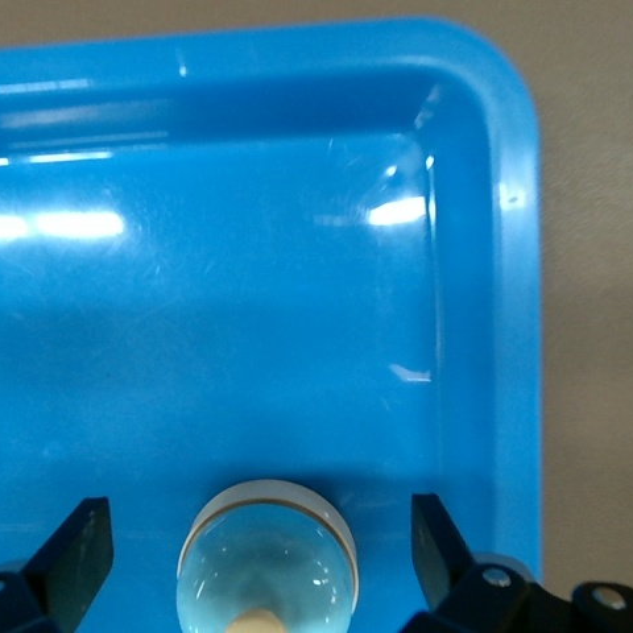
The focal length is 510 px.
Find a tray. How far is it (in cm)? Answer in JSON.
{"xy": [489, 264], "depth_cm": 14.6}
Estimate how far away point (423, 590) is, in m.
0.13
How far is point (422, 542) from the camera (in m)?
0.14
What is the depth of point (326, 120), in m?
0.17
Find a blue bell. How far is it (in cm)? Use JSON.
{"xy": [265, 571], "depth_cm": 15.3}
